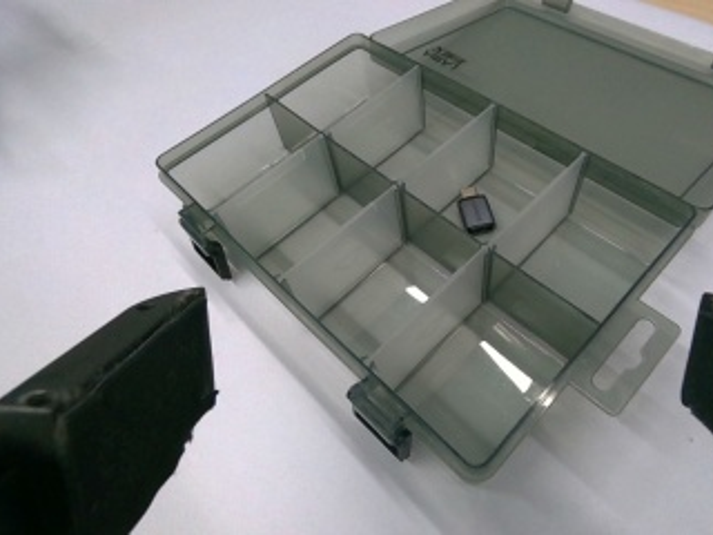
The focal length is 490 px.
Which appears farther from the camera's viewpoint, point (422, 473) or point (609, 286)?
point (609, 286)

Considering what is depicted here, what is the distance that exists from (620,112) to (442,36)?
11.8 cm

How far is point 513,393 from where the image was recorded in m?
0.185

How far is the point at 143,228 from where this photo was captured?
0.886 ft

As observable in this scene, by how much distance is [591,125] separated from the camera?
0.250m

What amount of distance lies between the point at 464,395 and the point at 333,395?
0.053 metres

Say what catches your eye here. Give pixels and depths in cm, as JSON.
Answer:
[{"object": "organiser box", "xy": [428, 257], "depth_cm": 22.5}, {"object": "organizer box", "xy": [373, 295], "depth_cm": 22.0}]

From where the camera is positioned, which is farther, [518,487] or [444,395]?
[444,395]

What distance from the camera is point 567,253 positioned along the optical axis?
8.44 inches

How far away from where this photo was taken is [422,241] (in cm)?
21.9

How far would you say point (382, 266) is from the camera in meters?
0.227

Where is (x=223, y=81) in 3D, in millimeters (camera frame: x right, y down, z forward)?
(-88, -125, 333)

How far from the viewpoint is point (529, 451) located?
6.84 inches

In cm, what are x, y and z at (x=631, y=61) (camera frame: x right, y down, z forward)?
(16.2, -12.1, 27.0)

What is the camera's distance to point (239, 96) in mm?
320

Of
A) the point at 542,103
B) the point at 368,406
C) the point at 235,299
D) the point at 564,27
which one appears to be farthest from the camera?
the point at 564,27

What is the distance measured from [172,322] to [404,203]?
14.2 cm

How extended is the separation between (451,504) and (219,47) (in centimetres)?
33.4
